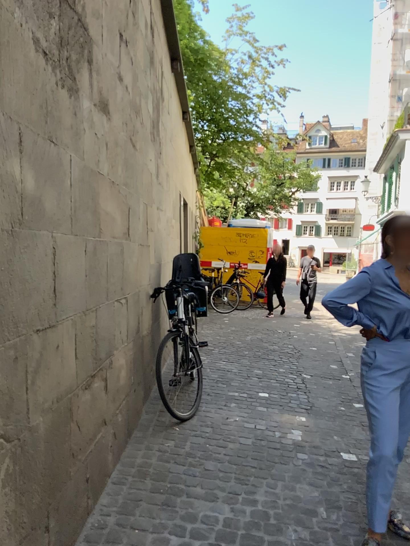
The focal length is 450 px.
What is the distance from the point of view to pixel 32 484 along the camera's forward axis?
1586mm

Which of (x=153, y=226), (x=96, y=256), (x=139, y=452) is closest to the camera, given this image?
(x=96, y=256)

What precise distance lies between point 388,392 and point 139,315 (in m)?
2.06

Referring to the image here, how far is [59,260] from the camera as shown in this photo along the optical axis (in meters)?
1.83

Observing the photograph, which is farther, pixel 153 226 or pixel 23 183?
pixel 153 226

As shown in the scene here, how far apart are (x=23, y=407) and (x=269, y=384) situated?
3529 millimetres

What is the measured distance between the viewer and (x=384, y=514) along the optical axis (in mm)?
2115

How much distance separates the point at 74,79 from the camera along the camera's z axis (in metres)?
2.03

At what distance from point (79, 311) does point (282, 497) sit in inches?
59.8

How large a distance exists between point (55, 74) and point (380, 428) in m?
2.07

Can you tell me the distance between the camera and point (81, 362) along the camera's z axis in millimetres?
2096

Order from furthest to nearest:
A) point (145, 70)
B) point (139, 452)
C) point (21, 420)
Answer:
point (145, 70)
point (139, 452)
point (21, 420)

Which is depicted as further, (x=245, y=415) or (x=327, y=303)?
(x=245, y=415)

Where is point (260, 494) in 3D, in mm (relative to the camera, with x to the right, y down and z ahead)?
(302, 1235, 2504)

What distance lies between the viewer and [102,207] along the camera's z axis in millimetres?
2459

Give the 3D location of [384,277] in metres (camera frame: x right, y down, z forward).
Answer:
(0.84, 0.03, 2.15)

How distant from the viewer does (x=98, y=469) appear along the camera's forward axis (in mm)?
2385

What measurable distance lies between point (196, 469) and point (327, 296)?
4.52ft

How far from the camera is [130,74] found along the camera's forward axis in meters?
3.21

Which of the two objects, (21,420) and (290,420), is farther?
(290,420)

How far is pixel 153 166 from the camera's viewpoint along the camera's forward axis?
4480 mm

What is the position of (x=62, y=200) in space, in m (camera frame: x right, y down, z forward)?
(-0.59, -0.29, 1.85)

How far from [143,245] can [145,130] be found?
3.37 ft
